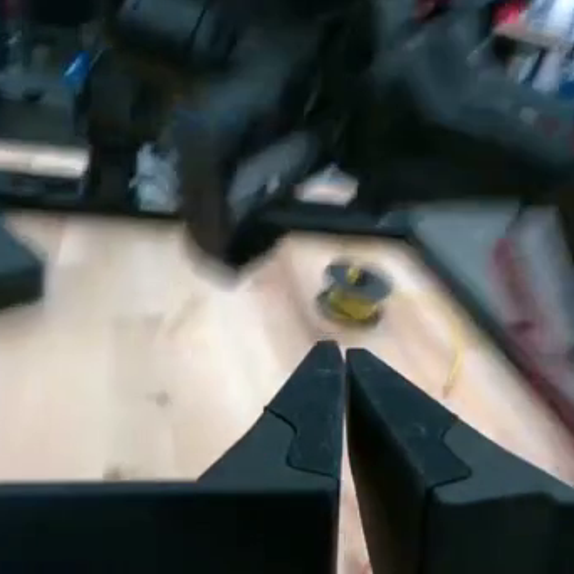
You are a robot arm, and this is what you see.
- the small black round spool at (351, 297)_width: 53 mm
